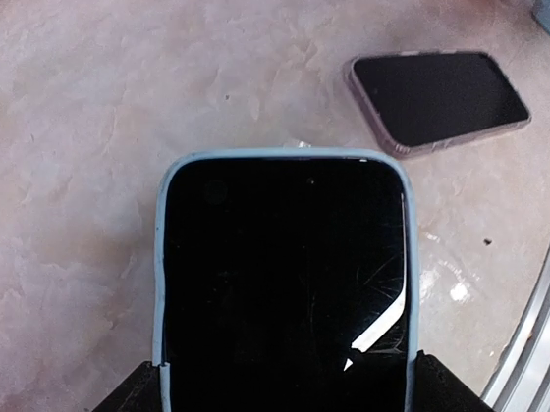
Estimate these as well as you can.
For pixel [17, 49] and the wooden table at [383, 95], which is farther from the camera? I don't see the wooden table anywhere in the frame.
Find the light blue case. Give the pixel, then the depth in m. [284, 267], 0.093 m
